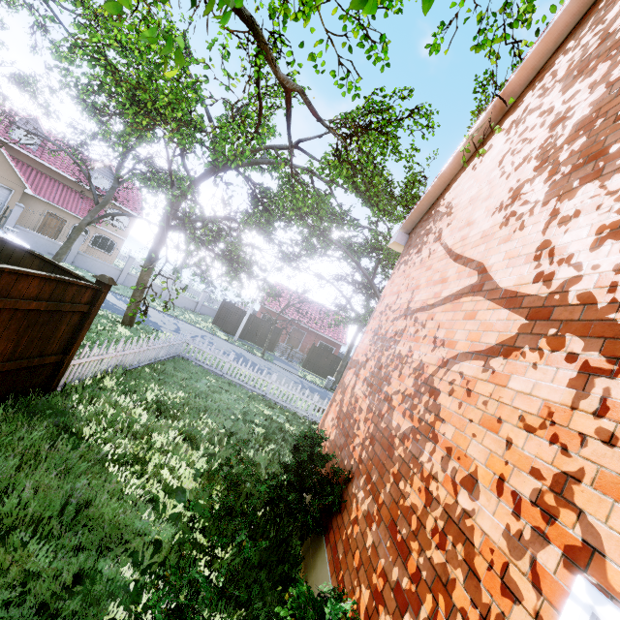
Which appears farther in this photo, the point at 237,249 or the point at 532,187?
the point at 237,249

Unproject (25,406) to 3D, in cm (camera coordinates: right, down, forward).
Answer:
(-456, 155, 497)

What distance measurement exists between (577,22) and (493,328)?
5.08m

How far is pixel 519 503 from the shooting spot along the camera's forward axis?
1.99 m

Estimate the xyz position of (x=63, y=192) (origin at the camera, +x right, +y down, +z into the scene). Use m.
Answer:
(-22.88, -10.92, 28.77)

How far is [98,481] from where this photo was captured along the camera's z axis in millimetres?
4246

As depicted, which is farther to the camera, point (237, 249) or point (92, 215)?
point (92, 215)

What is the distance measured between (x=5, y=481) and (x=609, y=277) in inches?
251

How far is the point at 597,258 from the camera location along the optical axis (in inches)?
91.0

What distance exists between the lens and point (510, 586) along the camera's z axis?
71.3 inches

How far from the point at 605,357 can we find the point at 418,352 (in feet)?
8.30

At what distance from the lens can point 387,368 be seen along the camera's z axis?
523 centimetres

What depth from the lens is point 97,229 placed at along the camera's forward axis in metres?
32.1

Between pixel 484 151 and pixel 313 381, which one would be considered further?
pixel 313 381

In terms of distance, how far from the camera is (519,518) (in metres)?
1.94

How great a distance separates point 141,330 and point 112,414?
28.7ft

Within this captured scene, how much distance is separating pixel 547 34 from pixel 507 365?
546 cm

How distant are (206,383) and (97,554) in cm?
766

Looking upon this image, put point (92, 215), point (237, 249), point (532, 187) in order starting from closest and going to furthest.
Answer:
point (532, 187) < point (237, 249) < point (92, 215)

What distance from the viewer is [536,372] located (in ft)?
7.70

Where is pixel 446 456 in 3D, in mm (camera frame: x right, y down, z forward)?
(1251, 1349, 2850)

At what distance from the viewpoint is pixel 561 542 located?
5.49ft

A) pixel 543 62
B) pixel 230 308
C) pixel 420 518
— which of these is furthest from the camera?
pixel 230 308
